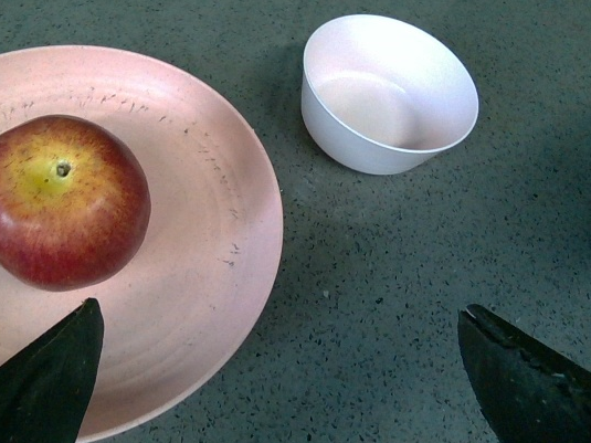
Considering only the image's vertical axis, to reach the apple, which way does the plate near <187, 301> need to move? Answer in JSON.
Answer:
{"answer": "up"}
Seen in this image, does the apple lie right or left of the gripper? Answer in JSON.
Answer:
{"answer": "left"}
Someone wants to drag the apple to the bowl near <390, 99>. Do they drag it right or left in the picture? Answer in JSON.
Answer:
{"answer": "right"}
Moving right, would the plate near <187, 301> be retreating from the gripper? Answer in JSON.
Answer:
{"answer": false}
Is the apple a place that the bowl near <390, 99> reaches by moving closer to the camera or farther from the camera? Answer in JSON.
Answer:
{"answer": "closer"}
